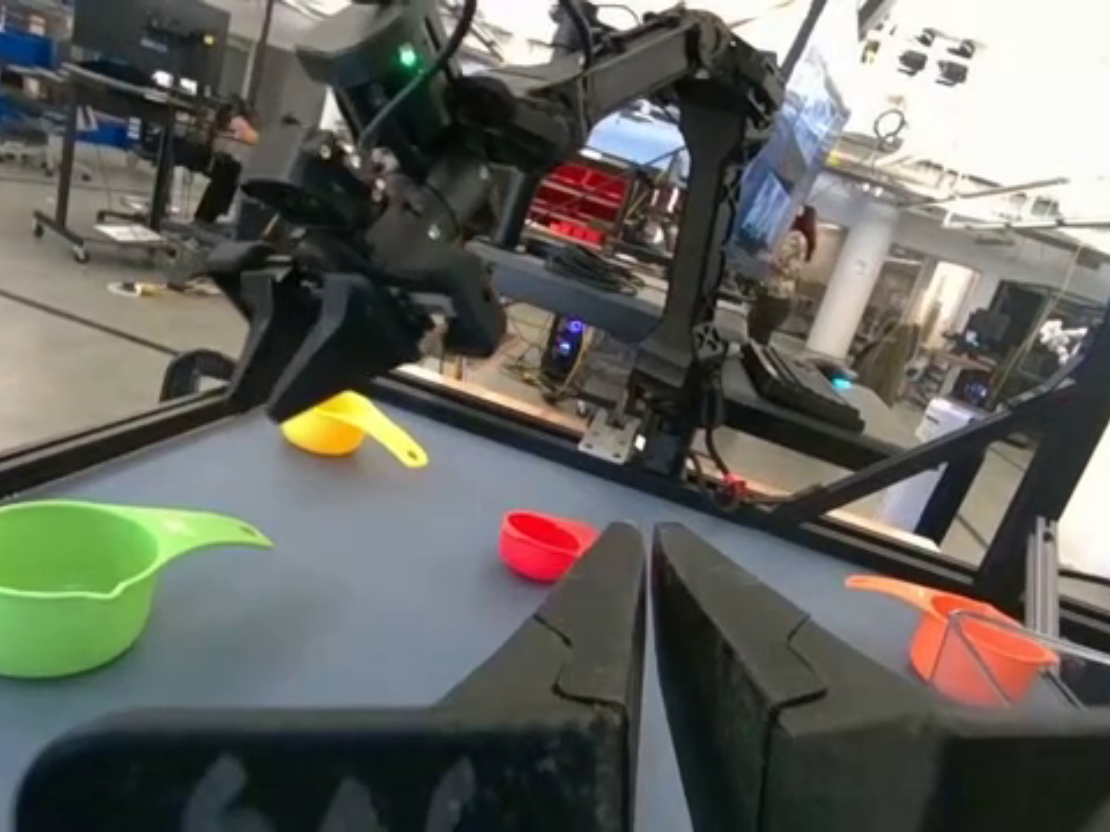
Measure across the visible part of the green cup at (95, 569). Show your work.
Physical span: about 7.6 cm
Opposite edges: (95, 504), (95, 666)
Span in pixels = 666 - 504 = 162 px
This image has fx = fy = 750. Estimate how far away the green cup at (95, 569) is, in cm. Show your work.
Distance = focal length * physical span / span in pixels = 750 * 7.6 / 162 = 35.2 cm
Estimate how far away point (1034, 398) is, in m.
0.698
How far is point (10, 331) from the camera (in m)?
2.975
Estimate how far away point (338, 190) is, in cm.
37.2
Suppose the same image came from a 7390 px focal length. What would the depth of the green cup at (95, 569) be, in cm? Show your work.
Distance = focal length * physical span / span in pixels = 7390 * 7.6 / 162 = 346.7 cm
